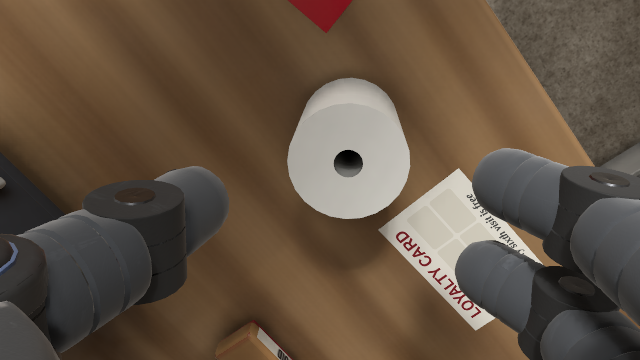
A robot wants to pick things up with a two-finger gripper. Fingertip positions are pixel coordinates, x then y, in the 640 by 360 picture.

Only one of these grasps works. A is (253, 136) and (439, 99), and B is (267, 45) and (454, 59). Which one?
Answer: A

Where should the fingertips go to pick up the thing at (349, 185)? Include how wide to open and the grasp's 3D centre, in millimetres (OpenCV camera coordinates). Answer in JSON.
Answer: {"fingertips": [[271, 138], [425, 144]], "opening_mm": 71, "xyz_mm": [13, -18, 229]}

